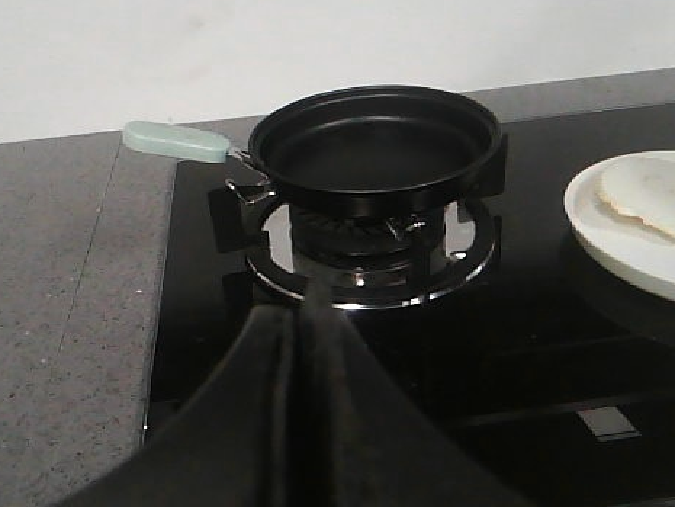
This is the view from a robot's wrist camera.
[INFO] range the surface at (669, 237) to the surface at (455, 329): 16.6 cm
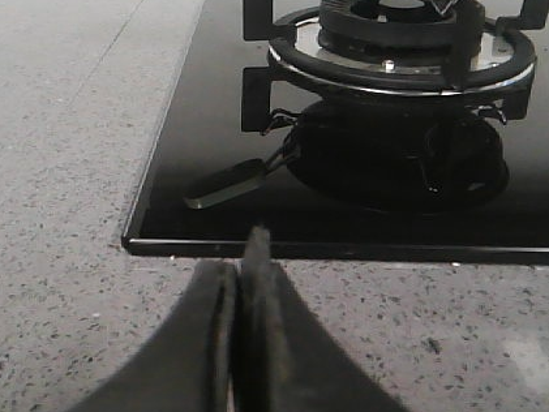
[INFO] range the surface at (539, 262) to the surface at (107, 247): 16.4 cm
